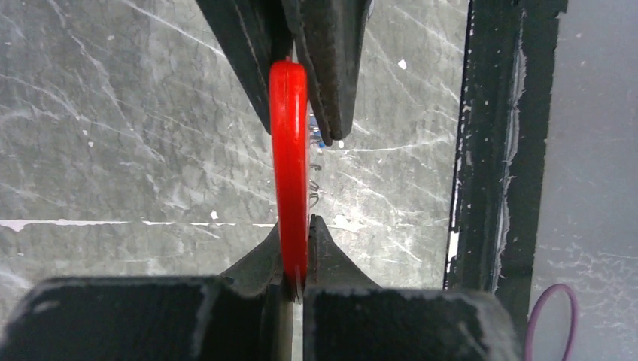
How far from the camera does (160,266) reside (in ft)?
0.99

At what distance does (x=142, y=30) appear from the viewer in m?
0.28

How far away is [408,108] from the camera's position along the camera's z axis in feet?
1.13

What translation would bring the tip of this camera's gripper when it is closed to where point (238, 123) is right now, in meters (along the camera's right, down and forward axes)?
(-0.069, -0.073, 0.158)

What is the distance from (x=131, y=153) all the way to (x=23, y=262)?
129 millimetres

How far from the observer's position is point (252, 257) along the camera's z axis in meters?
0.09

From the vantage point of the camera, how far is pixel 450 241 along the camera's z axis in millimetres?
369

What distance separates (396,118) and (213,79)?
0.19m

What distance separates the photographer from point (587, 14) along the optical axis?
38.2 centimetres

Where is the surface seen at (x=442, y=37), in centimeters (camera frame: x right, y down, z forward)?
(13.4, -15.6, 34.6)

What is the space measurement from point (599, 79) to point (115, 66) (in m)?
0.53

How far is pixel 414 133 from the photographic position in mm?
348

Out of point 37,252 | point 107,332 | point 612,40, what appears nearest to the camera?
point 107,332

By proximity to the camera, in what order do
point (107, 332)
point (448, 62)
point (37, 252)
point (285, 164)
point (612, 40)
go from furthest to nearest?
point (612, 40), point (448, 62), point (37, 252), point (285, 164), point (107, 332)

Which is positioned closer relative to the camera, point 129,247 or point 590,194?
point 129,247

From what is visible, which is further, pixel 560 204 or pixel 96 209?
pixel 560 204

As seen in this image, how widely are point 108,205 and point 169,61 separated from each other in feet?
0.46

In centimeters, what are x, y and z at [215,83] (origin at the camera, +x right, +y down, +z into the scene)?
(-9.5, -9.1, 30.0)

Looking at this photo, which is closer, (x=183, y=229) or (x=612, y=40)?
(x=183, y=229)

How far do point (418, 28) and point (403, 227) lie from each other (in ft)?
0.69

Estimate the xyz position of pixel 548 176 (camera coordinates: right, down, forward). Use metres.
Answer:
(0.277, -0.007, 0.388)

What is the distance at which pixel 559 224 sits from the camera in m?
0.40

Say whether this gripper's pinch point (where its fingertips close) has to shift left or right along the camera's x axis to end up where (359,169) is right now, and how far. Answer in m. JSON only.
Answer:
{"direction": "right", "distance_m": 0.049}

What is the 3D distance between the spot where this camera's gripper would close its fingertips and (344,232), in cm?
19.7

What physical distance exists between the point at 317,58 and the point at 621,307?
0.58 metres

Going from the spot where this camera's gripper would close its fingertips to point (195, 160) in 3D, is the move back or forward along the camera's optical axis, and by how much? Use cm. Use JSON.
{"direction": "forward", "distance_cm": 15.2}

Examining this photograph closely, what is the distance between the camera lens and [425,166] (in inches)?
13.97
